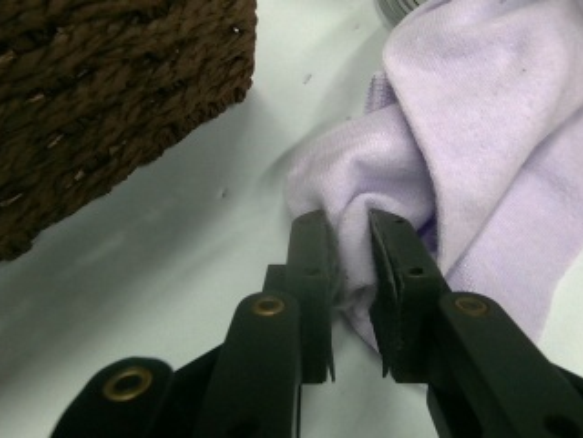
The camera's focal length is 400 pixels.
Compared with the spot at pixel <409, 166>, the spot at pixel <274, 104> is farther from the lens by four centimetres.
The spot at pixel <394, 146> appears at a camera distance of ten centimetres.
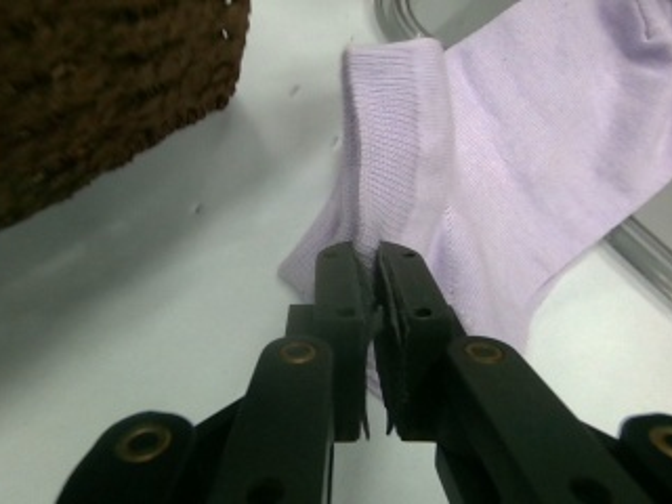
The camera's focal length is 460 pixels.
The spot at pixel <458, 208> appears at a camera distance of thirteen centimetres.
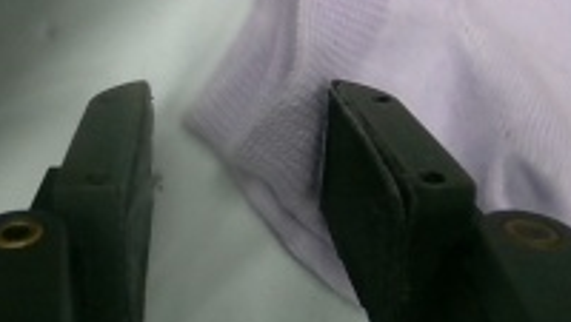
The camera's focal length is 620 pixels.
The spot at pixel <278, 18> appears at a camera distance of eleven centimetres.
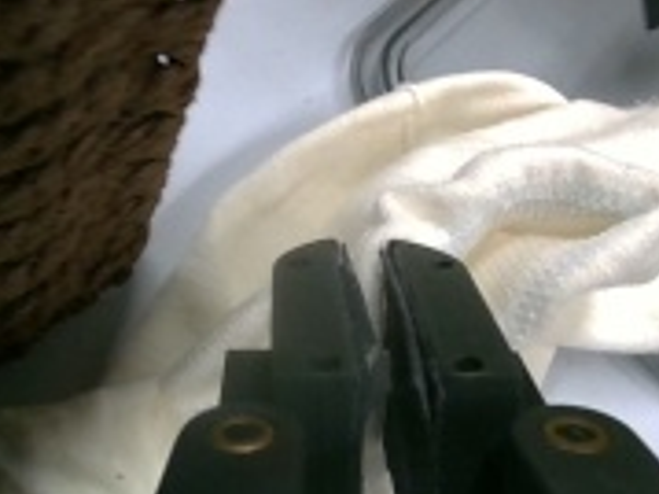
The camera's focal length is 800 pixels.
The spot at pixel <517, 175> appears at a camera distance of fourteen centimetres.
